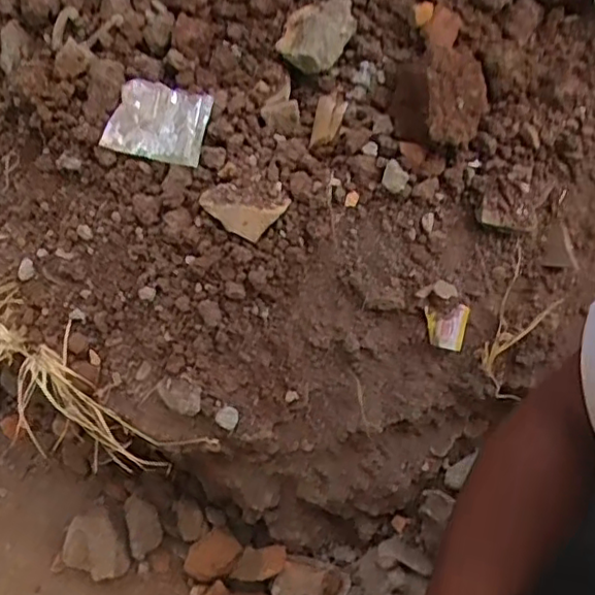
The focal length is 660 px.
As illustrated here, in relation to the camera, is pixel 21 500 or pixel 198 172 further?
pixel 21 500

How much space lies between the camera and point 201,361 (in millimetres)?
507

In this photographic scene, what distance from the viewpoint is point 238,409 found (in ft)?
1.695

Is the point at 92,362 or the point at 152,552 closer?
the point at 92,362

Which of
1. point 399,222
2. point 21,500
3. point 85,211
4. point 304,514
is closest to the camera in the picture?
point 399,222

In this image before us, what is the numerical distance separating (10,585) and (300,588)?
0.298 meters

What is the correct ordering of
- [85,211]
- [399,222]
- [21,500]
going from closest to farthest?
[399,222], [85,211], [21,500]

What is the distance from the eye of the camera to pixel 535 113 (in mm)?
475

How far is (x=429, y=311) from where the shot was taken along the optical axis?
0.498 m

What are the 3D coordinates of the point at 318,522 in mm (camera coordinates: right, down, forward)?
(19, 208, 615)

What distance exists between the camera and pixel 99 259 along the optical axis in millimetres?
525

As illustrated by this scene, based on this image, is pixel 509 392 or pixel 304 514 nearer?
pixel 509 392

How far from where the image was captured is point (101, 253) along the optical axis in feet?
1.715

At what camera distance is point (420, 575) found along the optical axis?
58.9 cm

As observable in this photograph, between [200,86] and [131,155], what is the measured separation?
0.079 metres

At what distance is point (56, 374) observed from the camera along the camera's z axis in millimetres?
525

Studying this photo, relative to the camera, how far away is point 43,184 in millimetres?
558

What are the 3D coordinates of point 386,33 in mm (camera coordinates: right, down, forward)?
(70, -209, 523)

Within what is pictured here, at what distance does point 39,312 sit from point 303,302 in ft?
0.721

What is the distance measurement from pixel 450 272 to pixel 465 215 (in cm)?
4.4

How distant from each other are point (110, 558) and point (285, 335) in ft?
0.993

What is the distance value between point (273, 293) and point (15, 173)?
27.0 centimetres

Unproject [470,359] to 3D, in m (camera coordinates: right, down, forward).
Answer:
(0.136, 0.049, 0.521)
